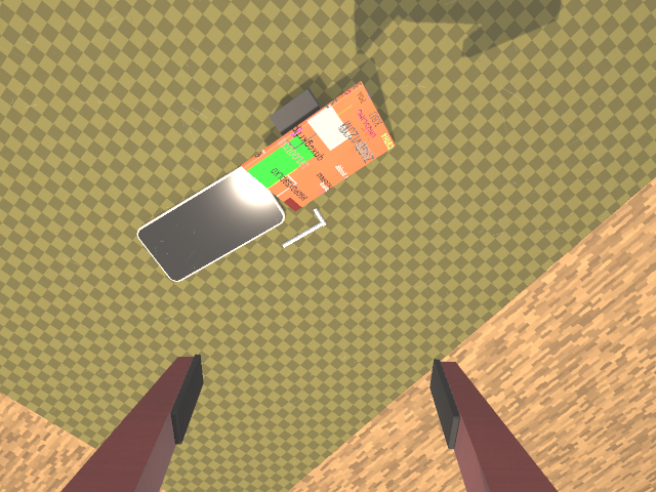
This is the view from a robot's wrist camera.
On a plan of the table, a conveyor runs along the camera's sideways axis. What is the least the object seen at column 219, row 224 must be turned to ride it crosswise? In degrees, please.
61 degrees
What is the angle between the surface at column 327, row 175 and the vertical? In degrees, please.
47 degrees
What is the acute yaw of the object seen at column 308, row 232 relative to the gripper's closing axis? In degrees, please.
33 degrees
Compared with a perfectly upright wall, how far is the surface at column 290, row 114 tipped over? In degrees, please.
90 degrees
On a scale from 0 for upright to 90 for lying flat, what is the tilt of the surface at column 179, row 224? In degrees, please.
90 degrees
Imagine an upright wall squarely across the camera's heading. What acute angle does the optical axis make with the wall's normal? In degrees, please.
69 degrees
